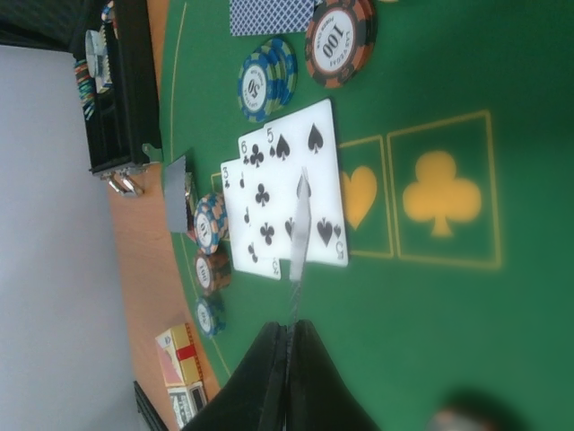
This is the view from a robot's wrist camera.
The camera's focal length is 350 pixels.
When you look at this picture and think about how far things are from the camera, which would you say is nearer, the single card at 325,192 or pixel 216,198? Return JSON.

{"result": "single card at 325,192"}

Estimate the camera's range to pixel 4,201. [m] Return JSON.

{"result_m": 0.635}

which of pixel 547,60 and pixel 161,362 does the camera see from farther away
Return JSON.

{"result": "pixel 161,362"}

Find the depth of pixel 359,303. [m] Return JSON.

{"result_m": 0.181}

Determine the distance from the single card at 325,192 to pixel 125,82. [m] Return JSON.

{"result_m": 0.283}

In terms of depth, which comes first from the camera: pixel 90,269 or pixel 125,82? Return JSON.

{"result": "pixel 125,82"}

